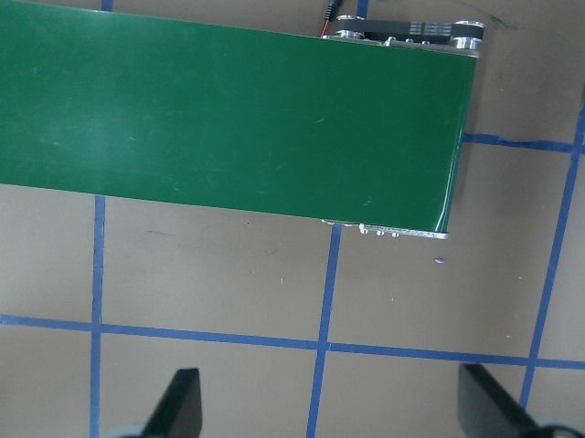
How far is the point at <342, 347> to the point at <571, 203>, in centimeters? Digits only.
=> 29.0
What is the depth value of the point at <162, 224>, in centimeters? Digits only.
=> 43.9
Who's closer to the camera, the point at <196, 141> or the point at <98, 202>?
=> point at <196, 141>
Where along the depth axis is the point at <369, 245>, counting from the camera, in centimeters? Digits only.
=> 44.9
